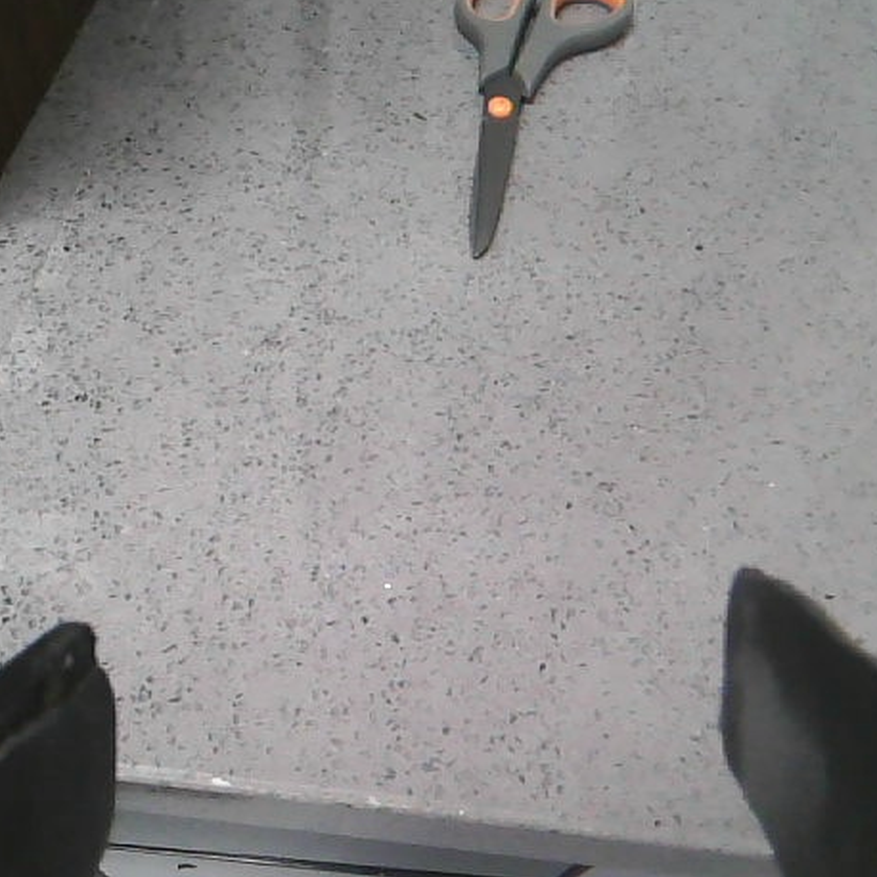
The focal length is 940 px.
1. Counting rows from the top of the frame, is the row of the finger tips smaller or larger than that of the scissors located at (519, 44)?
larger
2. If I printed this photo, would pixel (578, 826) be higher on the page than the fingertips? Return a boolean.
false
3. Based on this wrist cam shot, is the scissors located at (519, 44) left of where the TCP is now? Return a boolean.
false
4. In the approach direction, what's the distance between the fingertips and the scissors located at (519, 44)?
about 0.355 m
